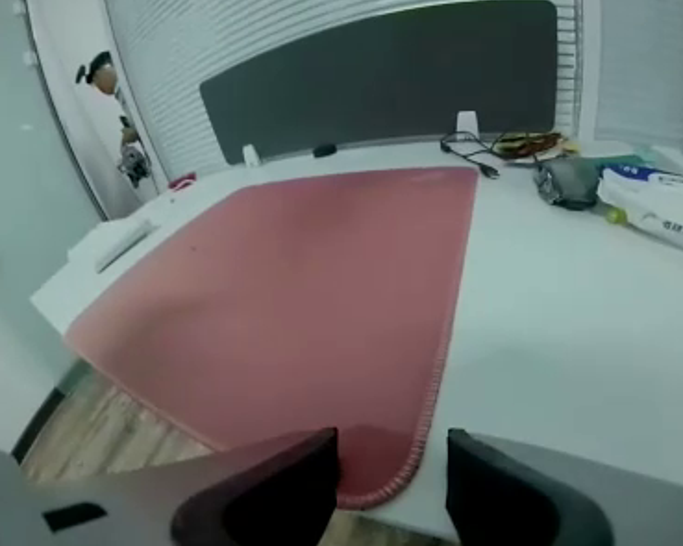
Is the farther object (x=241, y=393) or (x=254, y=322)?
(x=254, y=322)

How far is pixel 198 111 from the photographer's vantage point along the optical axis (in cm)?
72.6

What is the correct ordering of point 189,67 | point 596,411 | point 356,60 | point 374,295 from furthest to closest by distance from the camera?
1. point 189,67
2. point 356,60
3. point 374,295
4. point 596,411

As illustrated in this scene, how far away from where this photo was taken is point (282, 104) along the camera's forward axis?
1.914 feet

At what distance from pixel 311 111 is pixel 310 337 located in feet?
1.82

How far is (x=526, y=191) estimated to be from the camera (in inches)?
10.03

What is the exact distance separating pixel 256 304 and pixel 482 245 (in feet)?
0.60

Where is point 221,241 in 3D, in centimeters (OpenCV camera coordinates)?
(-14.8, -3.9, 33.9)

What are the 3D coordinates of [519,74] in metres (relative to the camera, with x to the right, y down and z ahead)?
(0.279, -0.342, 0.355)

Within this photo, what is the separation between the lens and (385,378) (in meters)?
0.13

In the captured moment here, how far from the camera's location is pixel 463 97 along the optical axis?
0.42 m

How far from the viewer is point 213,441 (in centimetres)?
13.0

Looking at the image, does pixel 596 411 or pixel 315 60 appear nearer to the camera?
pixel 596 411

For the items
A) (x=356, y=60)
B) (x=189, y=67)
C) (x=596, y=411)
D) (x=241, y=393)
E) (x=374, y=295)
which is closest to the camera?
(x=596, y=411)

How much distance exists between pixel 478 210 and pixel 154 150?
1.07 m

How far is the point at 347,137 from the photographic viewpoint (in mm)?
571

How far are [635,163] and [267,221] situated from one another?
0.43 m

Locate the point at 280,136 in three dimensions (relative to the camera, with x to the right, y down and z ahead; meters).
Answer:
(-0.150, -0.322, 0.635)

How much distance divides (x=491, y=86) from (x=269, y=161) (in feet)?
1.74

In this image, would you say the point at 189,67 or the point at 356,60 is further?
the point at 189,67

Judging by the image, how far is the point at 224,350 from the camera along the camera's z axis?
7.19 inches

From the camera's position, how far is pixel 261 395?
0.15 metres

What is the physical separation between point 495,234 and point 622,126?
46.0 cm
